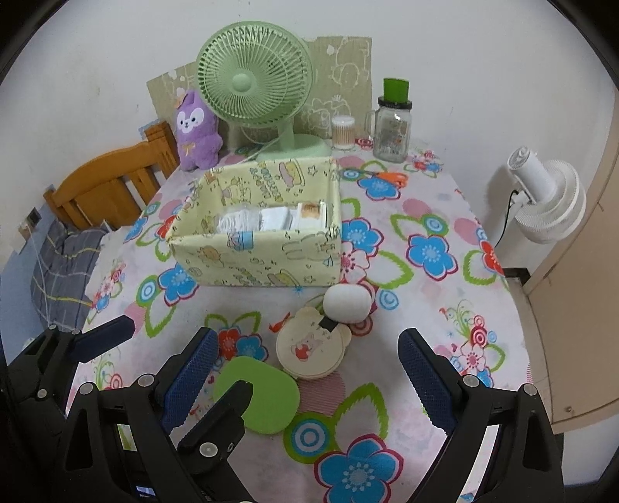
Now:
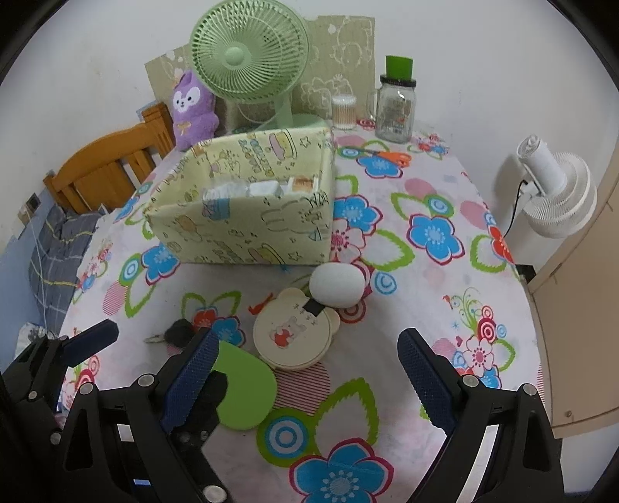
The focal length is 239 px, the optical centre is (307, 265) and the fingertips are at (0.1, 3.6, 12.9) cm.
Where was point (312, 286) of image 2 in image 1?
[326, 305]
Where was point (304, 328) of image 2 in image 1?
[321, 342]
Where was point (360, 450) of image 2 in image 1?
[374, 444]
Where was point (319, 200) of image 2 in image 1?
[333, 233]
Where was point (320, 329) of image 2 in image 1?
[334, 343]
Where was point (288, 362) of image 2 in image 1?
[308, 372]
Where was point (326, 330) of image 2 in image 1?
[340, 343]
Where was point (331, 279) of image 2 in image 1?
[342, 298]
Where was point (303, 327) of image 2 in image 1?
[319, 341]
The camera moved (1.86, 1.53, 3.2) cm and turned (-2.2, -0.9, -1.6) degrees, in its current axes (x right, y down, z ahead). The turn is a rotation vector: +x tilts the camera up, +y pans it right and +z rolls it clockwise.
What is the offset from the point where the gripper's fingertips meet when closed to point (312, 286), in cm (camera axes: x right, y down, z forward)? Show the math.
Same point in image 1: (326, 305)
Lens distortion: small
Without the rotation = (326, 305) rotated by (2.2, 0.9, 1.6) degrees = (329, 296)
Shift in x = 329 - 312 = 17 px
Pixels from centre = 329 - 307 = 22 px
Depth = (focal length * move right - pixels from centre * move ahead) / shift = (239 * 1.86 - 22 * 3.2) / 17 = (444.54 - 70.4) / 17 = 374.14 / 17 = 22.0 cm
Right of the camera = (x - centre x) * depth / focal length = (312 - 307) * 22.0 / 239 = 0.5 cm
Down from the camera = (y - centre y) * depth / focal length = (286 - 265) * 22.0 / 239 = 1.9 cm
From the fingertips = (right, down, depth) - fingertips = (0.5, 1.9, 22.0) - (0.1, 3.6, 12.9) = (0.4, -1.7, 9.1) cm
Is that point where the fingertips would close? no
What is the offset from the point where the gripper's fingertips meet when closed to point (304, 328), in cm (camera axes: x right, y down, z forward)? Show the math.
Same point in image 1: (321, 342)
Lens distortion: small
Without the rotation = (321, 342) rotated by (2.2, 0.9, 1.6) degrees = (323, 332)
Shift in x = 323 - 304 = 19 px
Pixels from centre = 323 - 307 = 16 px
Depth = (focal length * move right - pixels from centre * move ahead) / shift = (239 * 1.86 - 16 * 3.2) / 19 = (444.54 - 51.2) / 19 = 393.34 / 19 = 20.7 cm
Right of the camera = (x - centre x) * depth / focal length = (304 - 307) * 20.7 / 239 = -0.3 cm
Down from the camera = (y - centre y) * depth / focal length = (328 - 265) * 20.7 / 239 = 5.5 cm
From the fingertips = (right, down, depth) - fingertips = (-0.3, 5.5, 20.7) - (0.1, 3.6, 12.9) = (-0.4, 1.9, 7.8) cm
Is that point where the fingertips would close? no
